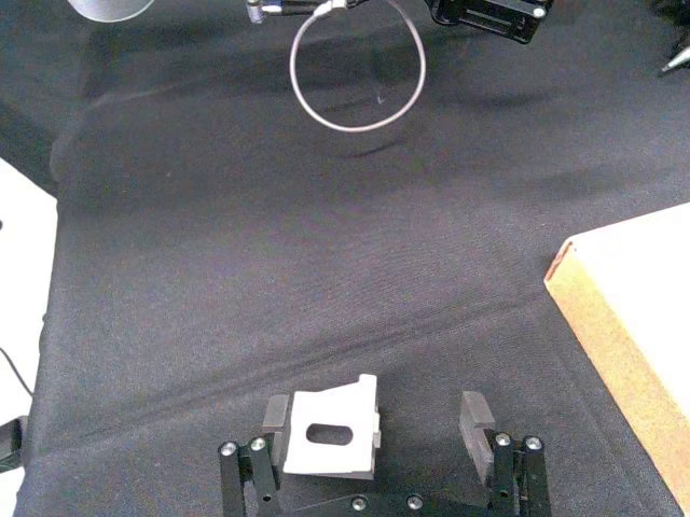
Query: How distant is the spot at pixel (540,407) from the spot at pixel (427,37), in mm? Return JSON.
Result: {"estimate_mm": 307}
Query: Of the two, the spot at pixel (105,206) and the spot at pixel (662,215), which is closest to the camera? Return JSON.
Result: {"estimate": "spot at pixel (662,215)"}
Query: which one is more distant the spot at pixel (375,273) or the spot at pixel (540,407)
Return JSON.
Result: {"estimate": "spot at pixel (375,273)"}
Query: What's the depth to the spot at pixel (652,54), in mm? Return JSON.
Result: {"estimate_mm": 328}
Query: Which has more distance from the camera: the spot at pixel (427,37) or the spot at pixel (275,261)? Return JSON.
Result: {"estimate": "spot at pixel (427,37)"}
Query: How far is the spot at pixel (105,206) to the spot at pixel (275,261), in mm? Return JSON.
Result: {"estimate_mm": 127}
